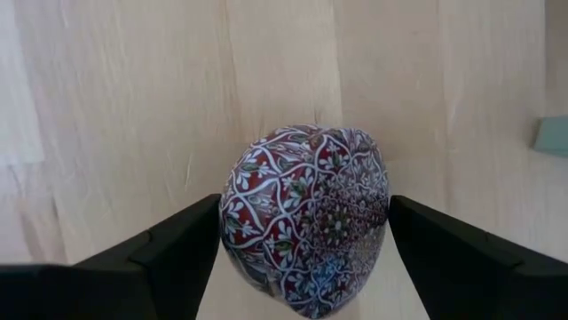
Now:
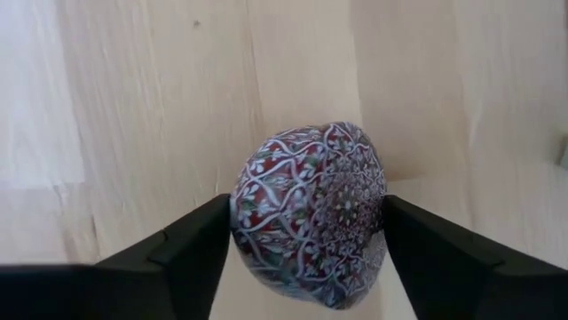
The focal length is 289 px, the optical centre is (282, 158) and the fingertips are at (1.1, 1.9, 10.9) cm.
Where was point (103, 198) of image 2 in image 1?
[65, 179]
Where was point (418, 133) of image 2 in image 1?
[398, 116]
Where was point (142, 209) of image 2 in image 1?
[109, 192]
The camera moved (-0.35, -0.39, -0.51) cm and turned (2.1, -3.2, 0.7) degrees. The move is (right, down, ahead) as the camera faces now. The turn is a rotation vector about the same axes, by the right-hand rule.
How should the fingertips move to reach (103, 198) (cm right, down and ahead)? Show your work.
In image 1: (65, 179)
Lens distortion: small
Corrected for the turn = (65, 179) rotated by (-2.1, 3.2, -0.7) degrees = (89, 191)
Parallax in x = 89 - 103 = -14 px
Pixels from centre = 89 - 282 = -193 px
Depth = (focal length * move right - pixels from centre * move ahead) / parallax = (289 * (-0.35) - (-193) * (-0.51)) / (-14) = (-101.15 - 98.43) / (-14) = -199.58 / (-14) = 14.3 cm
Right of the camera = (x - centre x) * depth / focal length = (103 - 282) * 14.3 / 289 = -8.9 cm
Down from the camera = (y - centre y) * depth / focal length = (198 - 158) * 14.3 / 289 = 2.0 cm
Offset = (right, down, depth) - fingertips = (-8.9, 2.0, 14.3) - (1.1, 1.9, 10.9) = (-10.0, 0.1, 3.4) cm
Would the fingertips close on that exact spot? no
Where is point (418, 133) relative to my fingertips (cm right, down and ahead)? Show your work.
In image 1: (398, 116)
Lens distortion: small
Corrected for the turn = (398, 116) rotated by (-2.1, 3.2, -0.7) degrees = (416, 124)
Parallax in y = 124 - 133 = -9 px, too small to triangulate
Depth by eye: about 13.2 cm
Right of the camera = (x - centre x) * depth / focal length = (418 - 282) * 13.2 / 289 = 6.2 cm
Down from the camera = (y - centre y) * depth / focal length = (133 - 158) * 13.2 / 289 = -1.1 cm
Offset = (right, down, depth) - fingertips = (6.2, -1.1, 13.2) - (1.1, 1.9, 10.9) = (5.1, -3.0, 2.3) cm
Would the fingertips close on that exact spot? no
